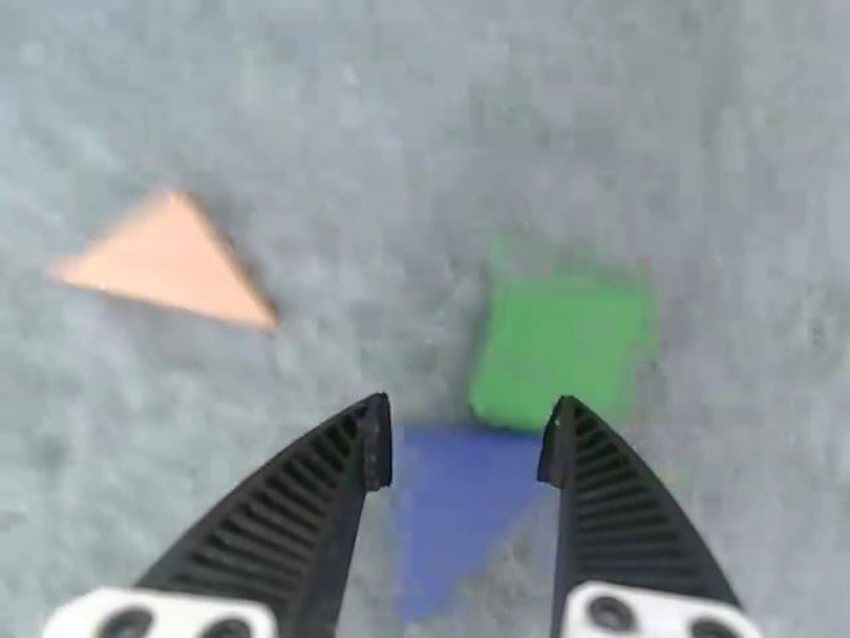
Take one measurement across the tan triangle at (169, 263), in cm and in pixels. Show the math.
Real span: about 2.5 cm
Endpoints: (160, 304), (186, 193)
Span in pixels = sqrt((186 - 160)^2 + (304 - 193)^2) = 114 px
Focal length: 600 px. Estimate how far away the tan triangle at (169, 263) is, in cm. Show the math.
Distance from the camera = focal length * real span / span in pixels = 600 * 2.5 / 114 = 13.2 cm
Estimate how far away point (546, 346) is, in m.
0.140
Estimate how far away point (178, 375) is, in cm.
14.2
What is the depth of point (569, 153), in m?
0.145
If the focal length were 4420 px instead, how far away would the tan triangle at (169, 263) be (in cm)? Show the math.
Distance from the camera = focal length * real span / span in pixels = 4420 * 2.5 / 114 = 96.9 cm
